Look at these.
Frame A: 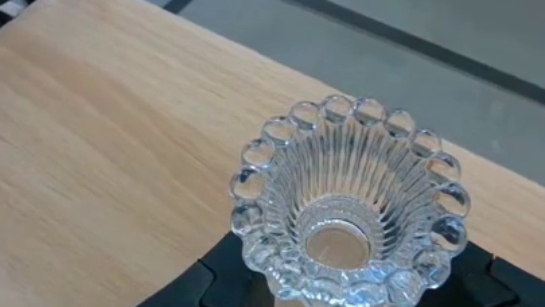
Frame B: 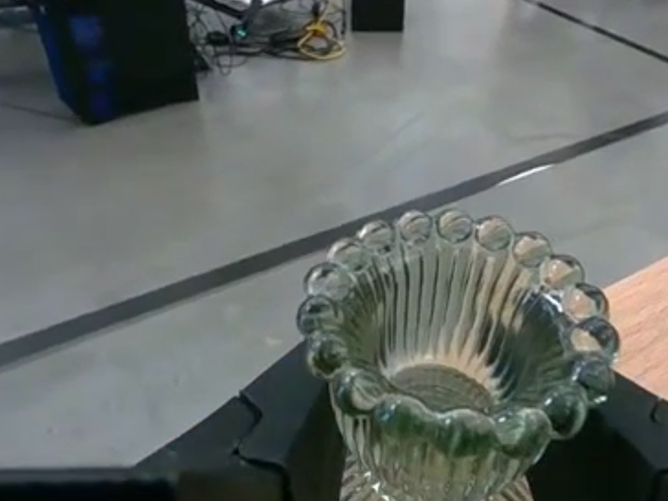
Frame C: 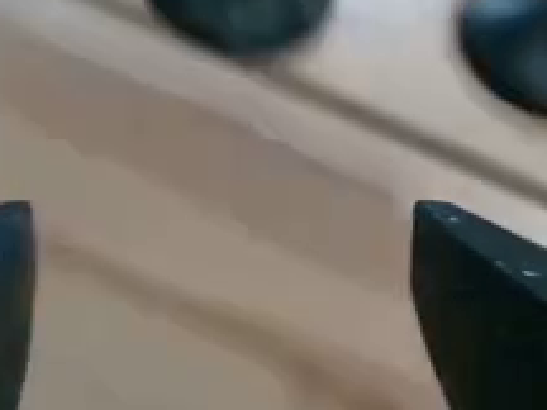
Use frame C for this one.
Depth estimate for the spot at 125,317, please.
0.377 m

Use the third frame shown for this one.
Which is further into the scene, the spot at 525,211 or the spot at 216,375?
The spot at 525,211

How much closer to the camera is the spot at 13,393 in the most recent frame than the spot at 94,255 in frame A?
0.065 m

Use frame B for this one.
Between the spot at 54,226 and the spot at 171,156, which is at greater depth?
The spot at 171,156

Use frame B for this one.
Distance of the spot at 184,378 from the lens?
1.396 m

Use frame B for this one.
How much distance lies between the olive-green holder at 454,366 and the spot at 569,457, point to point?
0.021 m

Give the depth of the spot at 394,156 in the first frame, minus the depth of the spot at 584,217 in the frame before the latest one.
-1.751 m

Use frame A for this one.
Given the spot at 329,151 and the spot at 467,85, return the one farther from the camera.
The spot at 467,85

